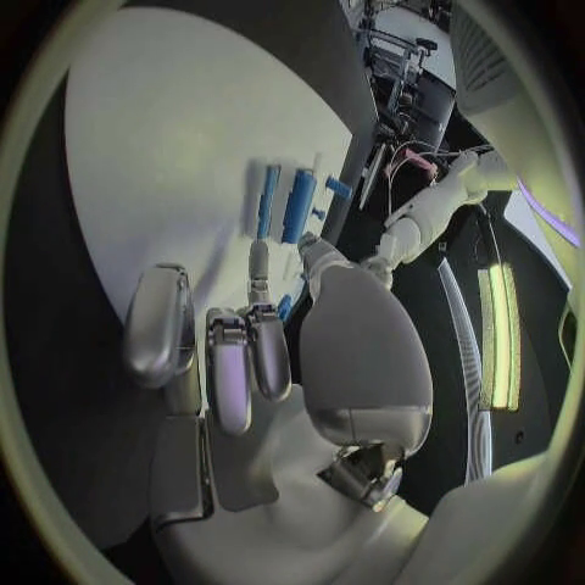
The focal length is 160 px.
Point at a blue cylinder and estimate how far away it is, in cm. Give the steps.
Location: (299, 201)
Edge pixels: (286, 204), (309, 209)
Span in pixels = √((309 − 286)² + (209 − 204)²) = 24 px
True span ≈ 2.2 cm
Distance from the camera = focal length × true span / span in pixels = 160 × 2.2 / 24 = 14.7 cm
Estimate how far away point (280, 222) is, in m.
0.156
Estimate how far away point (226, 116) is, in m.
0.070
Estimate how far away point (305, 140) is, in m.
0.145
